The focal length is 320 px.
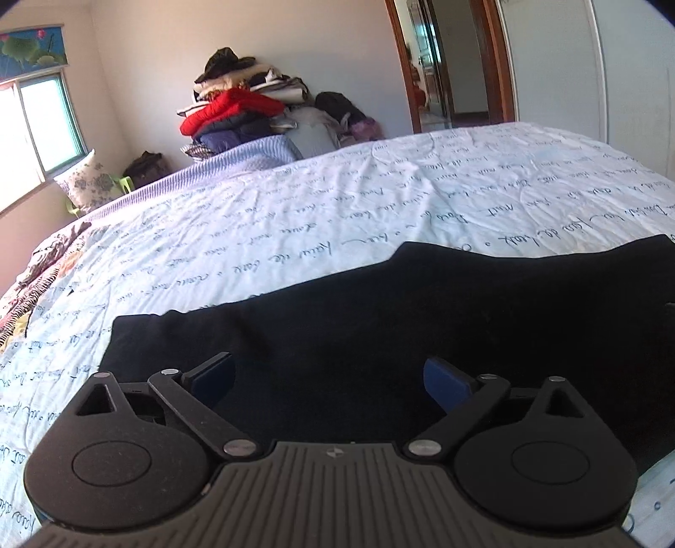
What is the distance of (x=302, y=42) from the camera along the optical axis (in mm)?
1954

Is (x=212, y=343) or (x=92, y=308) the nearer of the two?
(x=212, y=343)

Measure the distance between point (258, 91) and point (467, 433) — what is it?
2.27 metres

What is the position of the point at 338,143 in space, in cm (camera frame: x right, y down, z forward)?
(3.3, -96.3, 200.7)

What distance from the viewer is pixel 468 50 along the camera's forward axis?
9.157 ft

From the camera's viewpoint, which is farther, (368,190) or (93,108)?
(93,108)

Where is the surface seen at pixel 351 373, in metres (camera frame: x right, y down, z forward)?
(0.011, 0.054, 0.190)

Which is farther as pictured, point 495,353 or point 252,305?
point 252,305

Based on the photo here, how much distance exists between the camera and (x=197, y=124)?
1.78 meters

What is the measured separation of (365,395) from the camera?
0.578ft

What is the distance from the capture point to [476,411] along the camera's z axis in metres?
0.07

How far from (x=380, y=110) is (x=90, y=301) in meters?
2.50

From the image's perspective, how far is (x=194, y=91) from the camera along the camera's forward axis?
74.72 inches

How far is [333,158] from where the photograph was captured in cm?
64.9

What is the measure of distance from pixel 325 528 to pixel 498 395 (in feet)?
0.21

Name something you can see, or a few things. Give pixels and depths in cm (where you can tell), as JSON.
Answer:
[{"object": "red jacket", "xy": [232, 106], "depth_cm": 163.9}, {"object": "patterned cushion", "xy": [87, 181], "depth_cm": 171.0}, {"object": "black pants", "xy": [380, 321], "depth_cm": 22.0}, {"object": "lilac ribbed blanket", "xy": [236, 162]}, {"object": "dark bag", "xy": [146, 167], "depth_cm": 232.3}, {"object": "bed", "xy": [380, 190], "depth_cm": 43.7}]

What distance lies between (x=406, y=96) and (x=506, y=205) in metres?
2.41

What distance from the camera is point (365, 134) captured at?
6.889ft
